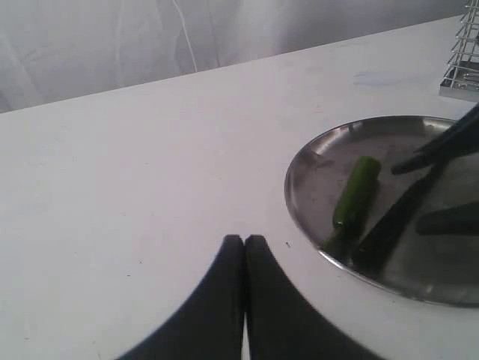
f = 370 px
Along the image's vertical axis, the plate at <314, 160> is displaced from the knife at <389, 226> in this direction: up.
If the knife at <389, 226> were picked up and set down at the plate at <314, 160>, it would have traveled across the image to the left.
The correct sideways move for the gripper to avoid the pepper at <355, 191> is to the left.
